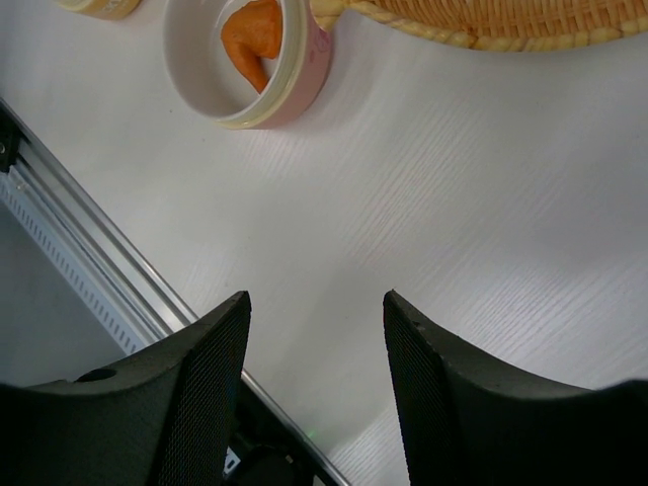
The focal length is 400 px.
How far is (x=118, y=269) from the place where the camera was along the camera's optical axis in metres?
0.453

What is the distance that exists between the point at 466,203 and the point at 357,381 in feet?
0.546

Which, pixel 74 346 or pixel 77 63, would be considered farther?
pixel 74 346

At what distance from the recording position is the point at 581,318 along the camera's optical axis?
0.235m

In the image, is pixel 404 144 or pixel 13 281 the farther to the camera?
pixel 13 281

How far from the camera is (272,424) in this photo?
0.375 m

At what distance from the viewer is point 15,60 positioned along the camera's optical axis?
0.477m

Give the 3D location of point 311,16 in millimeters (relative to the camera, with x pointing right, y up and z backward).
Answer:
(-8, 141, -241)

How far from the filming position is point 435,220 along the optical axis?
26.7cm

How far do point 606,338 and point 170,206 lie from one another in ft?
1.211

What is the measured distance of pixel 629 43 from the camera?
0.201 meters

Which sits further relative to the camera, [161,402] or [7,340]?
[7,340]

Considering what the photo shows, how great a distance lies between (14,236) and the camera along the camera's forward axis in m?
0.555

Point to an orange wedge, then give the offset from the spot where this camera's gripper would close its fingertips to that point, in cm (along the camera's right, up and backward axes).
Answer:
[253,41], offset (-4.5, 16.2, -12.2)

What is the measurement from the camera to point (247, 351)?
1.244 feet

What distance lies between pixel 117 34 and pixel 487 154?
363 mm

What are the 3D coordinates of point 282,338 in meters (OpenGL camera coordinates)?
(-0.036, -0.082, -0.353)

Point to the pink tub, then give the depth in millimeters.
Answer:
(293, 86), 252 millimeters

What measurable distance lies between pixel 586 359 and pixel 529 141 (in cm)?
13.7
